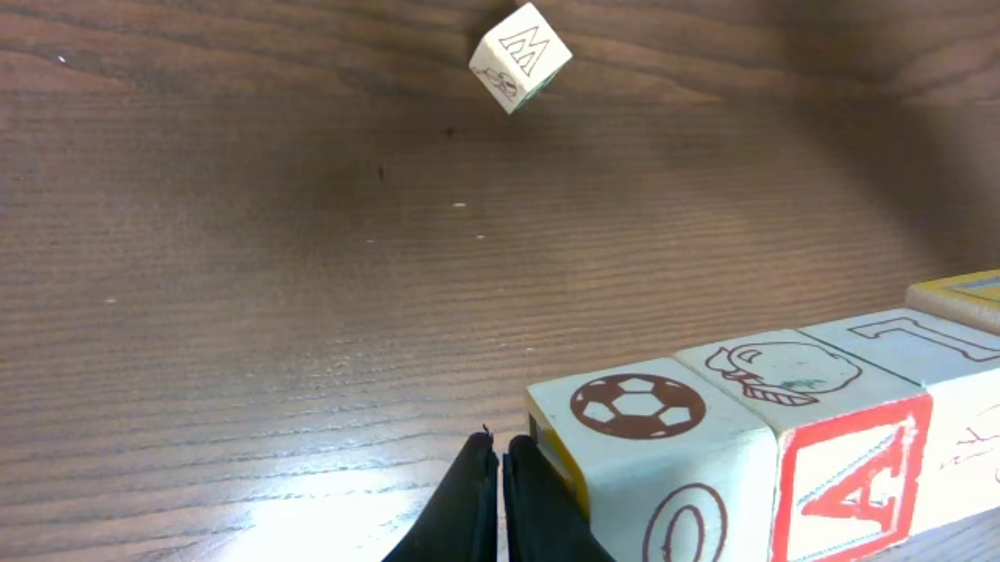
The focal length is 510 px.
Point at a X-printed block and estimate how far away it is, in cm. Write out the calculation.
Pixel: (522, 53)
Edge pixels: (484, 85), (551, 29)
Apparent size = √((551 - 484)² + (85 - 29)²) = 87 px
Physical size ≈ 3.9 cm
Distance from the camera = focal length × physical size / apparent size = 510 × 3.9 / 87 = 22.9 cm
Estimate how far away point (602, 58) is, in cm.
26.6
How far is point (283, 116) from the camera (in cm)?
21.7
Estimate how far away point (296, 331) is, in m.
0.214
